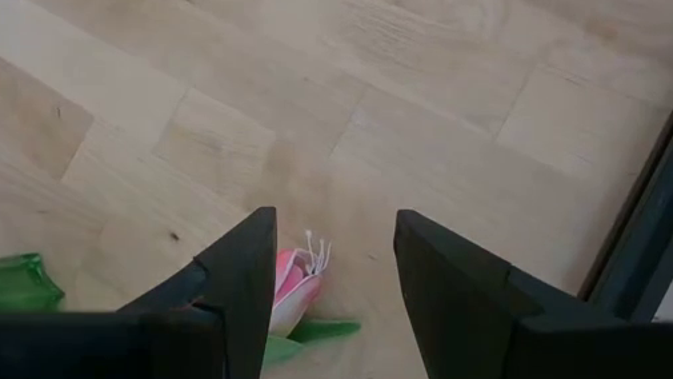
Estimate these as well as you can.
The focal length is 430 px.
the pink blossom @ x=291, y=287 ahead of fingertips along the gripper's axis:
2.8 in
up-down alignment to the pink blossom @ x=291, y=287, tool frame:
Down by 3.1 in
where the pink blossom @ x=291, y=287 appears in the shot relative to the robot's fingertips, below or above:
Below
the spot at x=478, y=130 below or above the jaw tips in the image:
Above
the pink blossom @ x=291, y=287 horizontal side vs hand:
Left
